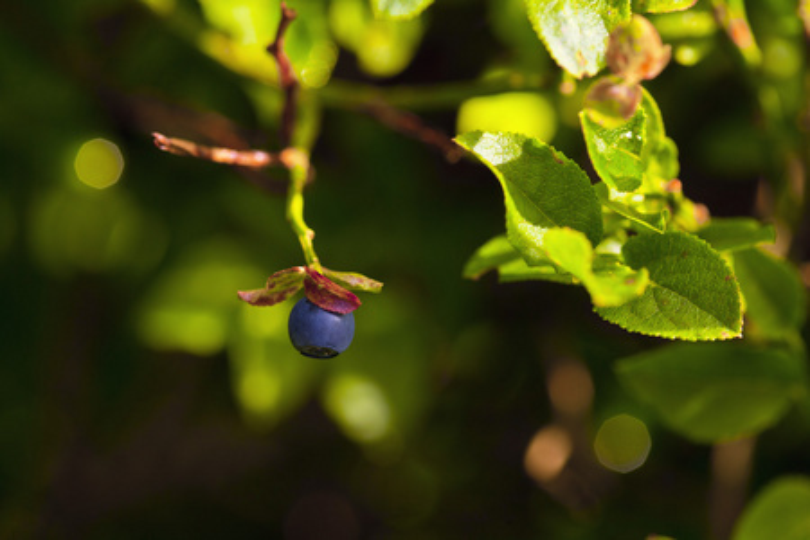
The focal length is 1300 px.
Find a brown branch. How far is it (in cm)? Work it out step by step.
Pixel: (218, 153)
Opposite edges: (153, 139), (285, 164)
Apparent span = sqrt((285 - 153)^2 + (164 - 139)^2) = 134 px
True span ≈ 1.5 cm
Depth = focal length * true span / apparent span = 1300 * 1.5 / 134 = 14.6 cm
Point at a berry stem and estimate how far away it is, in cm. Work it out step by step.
Pixel: (297, 202)
Opposite edges: (292, 148), (310, 267)
Apparent span = sqrt((310 - 292)^2 + (267 - 148)^2) = 120 px
True span ≈ 1.4 cm
Depth = focal length * true span / apparent span = 1300 * 1.4 / 120 = 15.2 cm
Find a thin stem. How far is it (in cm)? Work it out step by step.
Pixel: (425, 92)
Opposite edges: (321, 99), (551, 81)
Apparent span = sqrt((551 - 321)^2 + (99 - 81)^2) = 231 px
True span ≈ 3.3 cm
Depth = focal length * true span / apparent span = 1300 * 3.3 / 231 = 18.6 cm
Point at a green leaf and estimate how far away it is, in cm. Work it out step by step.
Pixel: (679, 290)
Opposite edges: (625, 261), (740, 319)
Apparent span = sqrt((740 - 625)^2 + (319 - 261)^2) = 129 px
True span ≈ 1.2 cm
Depth = focal length * true span / apparent span = 1300 * 1.2 / 129 = 12.1 cm
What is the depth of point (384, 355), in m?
0.217
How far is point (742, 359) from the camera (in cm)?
18.0
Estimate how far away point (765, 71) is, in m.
0.185
